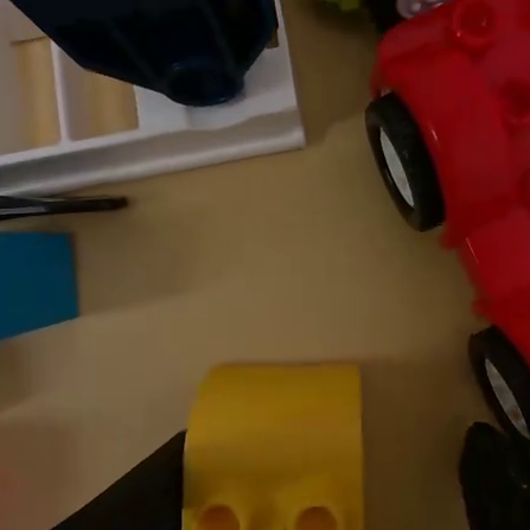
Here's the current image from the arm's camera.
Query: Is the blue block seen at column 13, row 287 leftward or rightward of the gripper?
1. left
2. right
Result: 1. left
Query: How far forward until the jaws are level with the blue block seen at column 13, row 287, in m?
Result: 0.006 m
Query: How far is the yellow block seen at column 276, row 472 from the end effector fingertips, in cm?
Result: 1.9 cm
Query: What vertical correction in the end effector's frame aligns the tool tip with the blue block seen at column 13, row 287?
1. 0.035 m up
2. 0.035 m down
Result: 1. 0.035 m up
